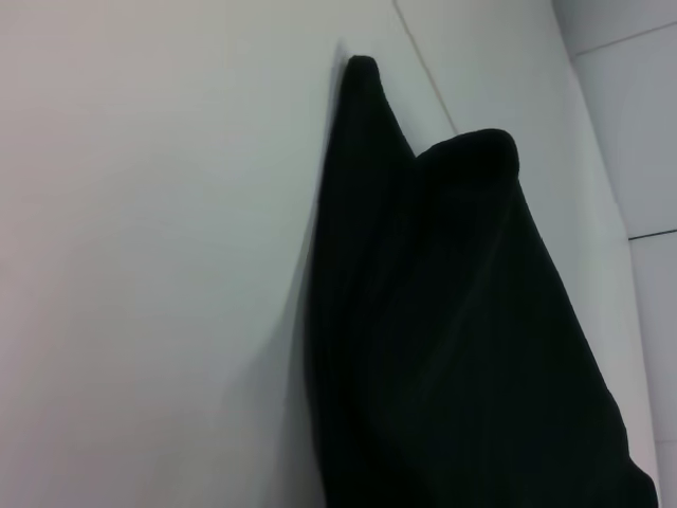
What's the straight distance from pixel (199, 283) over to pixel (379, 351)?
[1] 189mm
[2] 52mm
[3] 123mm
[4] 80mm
4
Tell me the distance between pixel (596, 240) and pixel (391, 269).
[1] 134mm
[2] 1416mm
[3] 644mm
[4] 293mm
3
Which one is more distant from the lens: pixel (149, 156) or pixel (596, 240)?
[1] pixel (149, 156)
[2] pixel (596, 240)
2
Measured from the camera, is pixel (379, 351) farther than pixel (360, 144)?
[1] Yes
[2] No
2
